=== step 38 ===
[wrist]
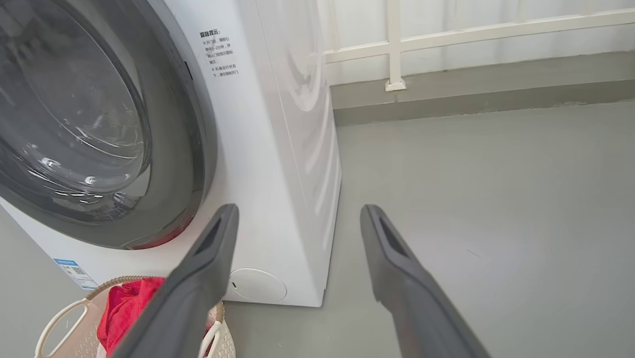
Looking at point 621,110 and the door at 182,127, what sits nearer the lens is the door at 182,127.
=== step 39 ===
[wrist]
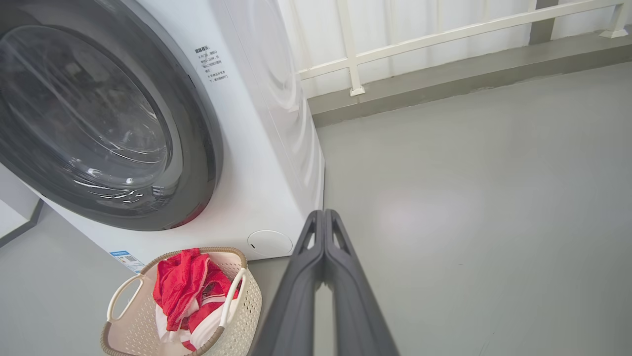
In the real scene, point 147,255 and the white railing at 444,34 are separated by one hundred forty-six centimetres, point to point.
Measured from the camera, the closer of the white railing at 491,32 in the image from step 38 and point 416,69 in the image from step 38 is the white railing at 491,32 in the image from step 38.
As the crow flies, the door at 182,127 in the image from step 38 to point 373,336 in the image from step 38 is forty-seven centimetres.
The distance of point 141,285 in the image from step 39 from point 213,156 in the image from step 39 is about forty-one centimetres.
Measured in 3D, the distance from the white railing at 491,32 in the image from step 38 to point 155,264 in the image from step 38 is one hundred twenty-six centimetres.
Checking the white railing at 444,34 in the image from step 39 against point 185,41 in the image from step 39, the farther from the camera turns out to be the white railing at 444,34 in the image from step 39.
